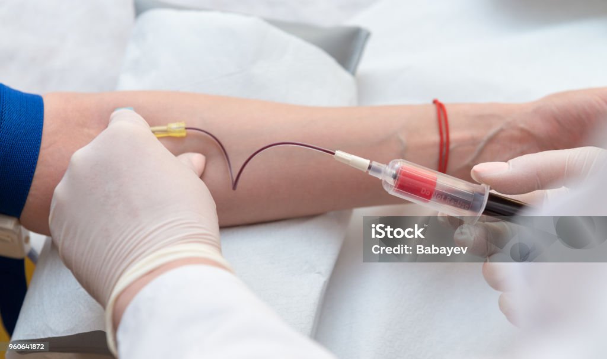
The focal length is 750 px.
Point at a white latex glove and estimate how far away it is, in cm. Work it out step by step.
Pixel: (131, 209)
Endpoints: (91, 295), (162, 146)
Size in the image = √((162 - 91)² + (295 - 146)²) = 165 px
True size ≈ 10.0 cm
Depth = focal length × true size / size in the image = 750 × 10.0 / 165 = 45.5 cm
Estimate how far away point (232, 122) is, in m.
0.55
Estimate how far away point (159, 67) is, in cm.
64.8
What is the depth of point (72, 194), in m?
0.46
